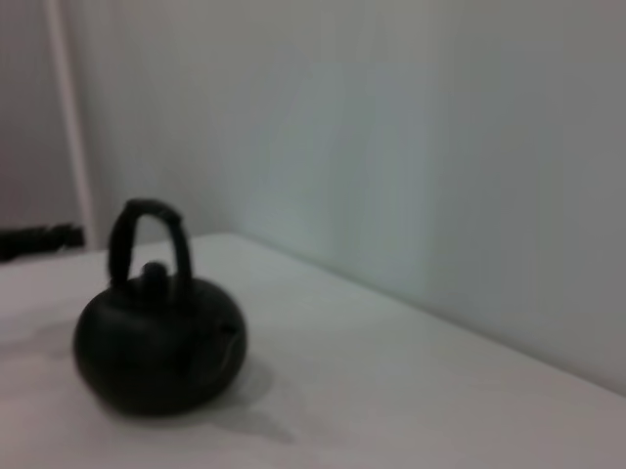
Checking: how far is the round matte black teapot at (157, 353) from the white table at (411, 392)? (in millimetres) Number only.

195

Tell me which of the round matte black teapot at (157, 353) and the surface at (4, 241) is more distant from the lens.

surface at (4, 241)

Between the surface at (608, 409) and the surface at (319, 265), how much farther out is the latter? (in millimetres) Number only.

331

Okay, the surface at (413, 37) versus the surface at (136, 358): which one's closer to the camera?

surface at (136, 358)

How much distance lies between the surface at (413, 37) and the surface at (608, 409), point to point? (in millimetres) Number only.

356

Say the depth of the white table at (411, 392). (in millimetres) Number only.

464

